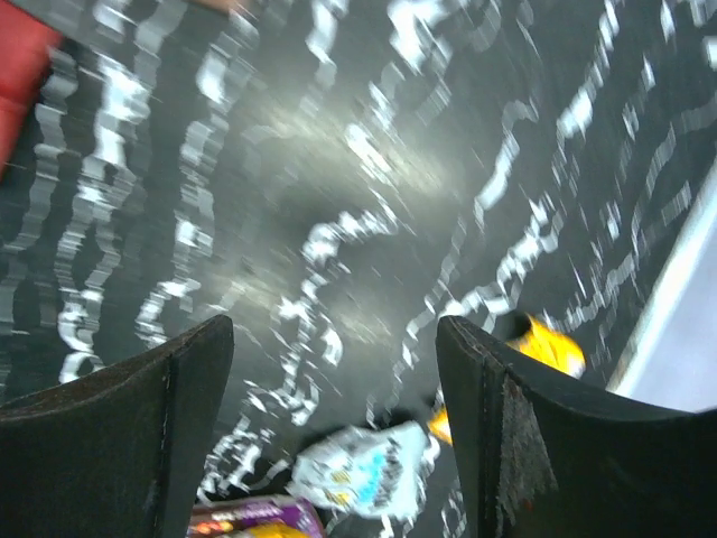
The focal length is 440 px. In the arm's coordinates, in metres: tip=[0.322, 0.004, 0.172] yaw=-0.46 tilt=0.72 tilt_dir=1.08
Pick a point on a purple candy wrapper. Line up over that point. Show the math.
Purple candy wrapper: at (222, 518)
Spot straight below the gripper: (335, 261)
Offset right in the picture: about -0.081 m
Offset up in the picture: about -0.179 m
Picture right, in the arm's axes = (cos(yaw), sin(yaw)) = (cos(-0.46), sin(-0.46)) = (0.896, -0.444)
Picture up, in the arm's axes = (-sin(yaw), cos(yaw)) = (0.444, 0.896)
Move = offset right * picture right + offset up * picture up = -0.081 * (0.896, -0.444) + (-0.179) * (0.444, 0.896) = (-0.152, -0.124) m
Target = tip + move = (0.322, 0.004) + (-0.152, -0.124) = (0.170, -0.120) m
Distance to move = sqrt((-0.152)^2 + (-0.124)^2) = 0.196 m
Lined up before moving (within 0.02 m)? 0.196 >= 0.02, so no
